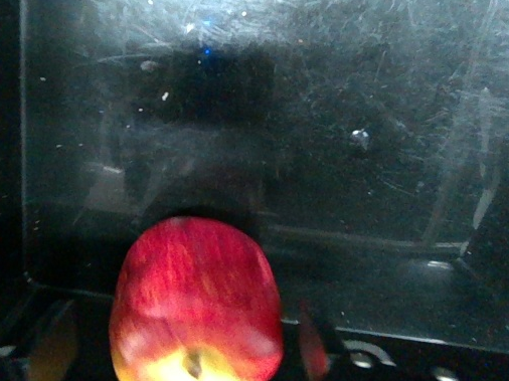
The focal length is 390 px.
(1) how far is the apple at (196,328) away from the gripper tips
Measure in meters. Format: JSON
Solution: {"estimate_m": 0.030}
